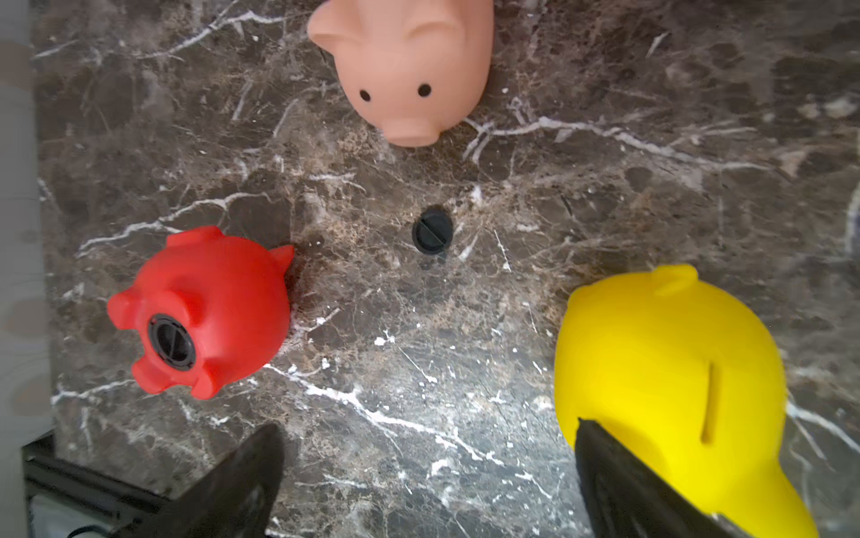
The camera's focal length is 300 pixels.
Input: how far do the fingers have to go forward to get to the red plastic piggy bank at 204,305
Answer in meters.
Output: About 0.114 metres.
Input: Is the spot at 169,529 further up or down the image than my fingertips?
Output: Down.
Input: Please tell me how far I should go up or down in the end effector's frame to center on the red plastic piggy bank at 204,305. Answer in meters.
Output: Down 0.029 metres.
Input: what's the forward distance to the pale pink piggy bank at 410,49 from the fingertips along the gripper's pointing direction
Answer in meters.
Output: About 0.122 metres.
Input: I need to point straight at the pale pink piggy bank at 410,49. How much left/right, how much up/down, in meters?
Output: Left 0.011 metres, up 0.112 metres.
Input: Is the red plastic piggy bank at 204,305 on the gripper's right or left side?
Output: Left.
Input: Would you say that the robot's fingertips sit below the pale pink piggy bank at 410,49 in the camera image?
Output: Yes.
